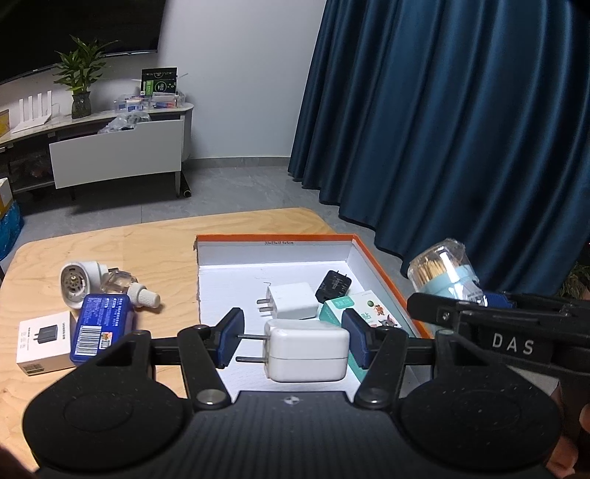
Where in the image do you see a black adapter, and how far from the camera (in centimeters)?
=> x=333, y=286, 32.7 cm
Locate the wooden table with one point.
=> x=159, y=251
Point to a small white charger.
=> x=291, y=305
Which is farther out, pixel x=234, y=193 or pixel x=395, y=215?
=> pixel x=234, y=193
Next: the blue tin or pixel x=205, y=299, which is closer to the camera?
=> blue tin
